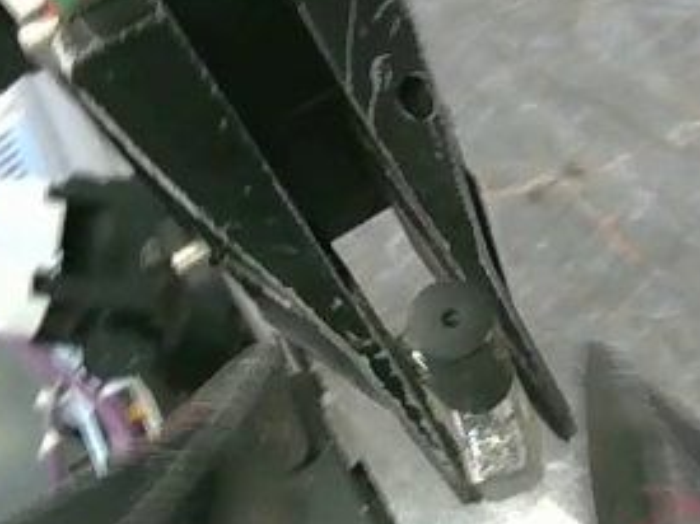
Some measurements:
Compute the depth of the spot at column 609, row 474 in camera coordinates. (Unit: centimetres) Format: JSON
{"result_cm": 12}
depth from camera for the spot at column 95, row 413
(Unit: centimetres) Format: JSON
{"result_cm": 62}
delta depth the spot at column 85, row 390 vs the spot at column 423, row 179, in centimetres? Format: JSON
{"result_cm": 42}
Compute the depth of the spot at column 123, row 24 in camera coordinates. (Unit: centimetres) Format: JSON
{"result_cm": 18}
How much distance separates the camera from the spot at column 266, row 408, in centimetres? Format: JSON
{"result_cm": 12}
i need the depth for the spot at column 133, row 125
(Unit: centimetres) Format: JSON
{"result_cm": 19}
